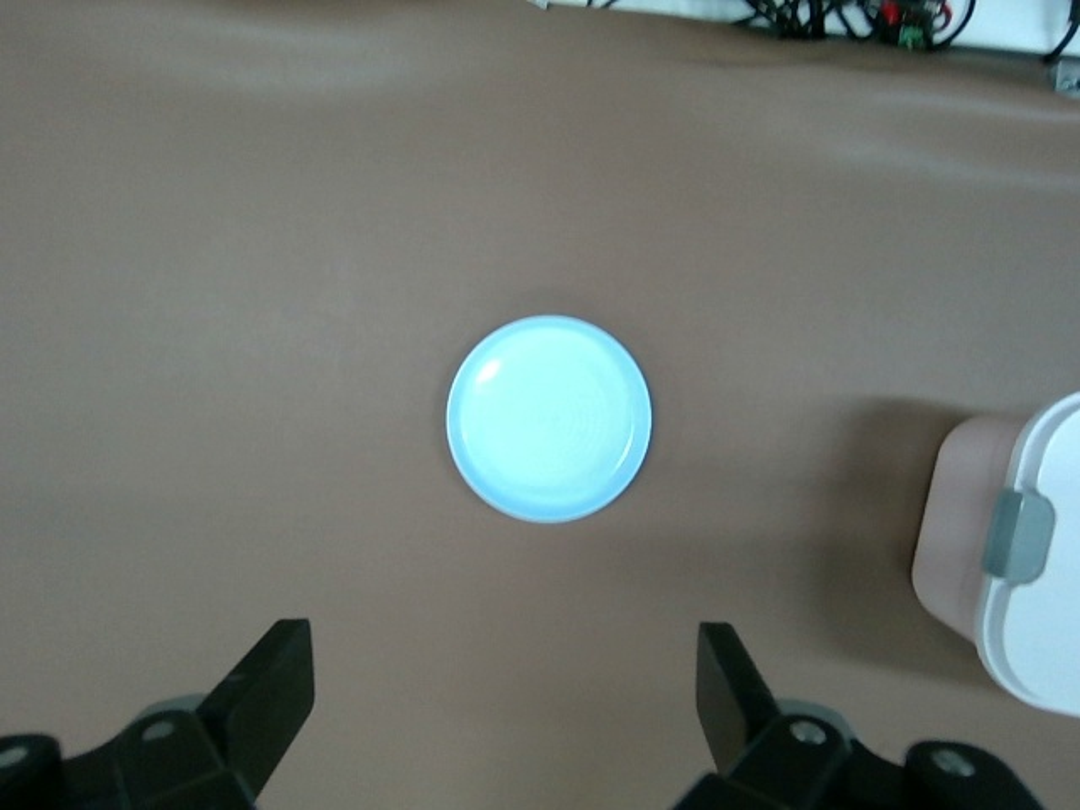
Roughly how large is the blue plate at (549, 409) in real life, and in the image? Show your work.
Physical span ≈ 18.9 cm
Edges: (549, 316), (549, 522)
Apparent span = 522 − 316 = 206 px
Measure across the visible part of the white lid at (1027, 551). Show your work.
Physical span ≈ 20.1 cm
Edges: (1027, 426), (1027, 701)
Apparent span = 701 − 426 = 275 px
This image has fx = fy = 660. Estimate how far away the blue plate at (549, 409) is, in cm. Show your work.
Depth = focal length × physical span / apparent span = 660 × 18.9 / 206 = 60.6 cm
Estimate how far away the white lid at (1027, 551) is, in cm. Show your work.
Depth = focal length × physical span / apparent span = 660 × 20.1 / 275 = 48.2 cm
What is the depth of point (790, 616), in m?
0.623
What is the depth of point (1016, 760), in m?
0.628
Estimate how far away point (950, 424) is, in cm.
62.0
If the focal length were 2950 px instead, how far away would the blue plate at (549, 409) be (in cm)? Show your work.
Depth = focal length × physical span / apparent span = 2950 × 18.9 / 206 = 270.7 cm
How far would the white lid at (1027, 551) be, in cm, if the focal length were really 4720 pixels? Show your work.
Depth = focal length × physical span / apparent span = 4720 × 20.1 / 275 = 345.0 cm
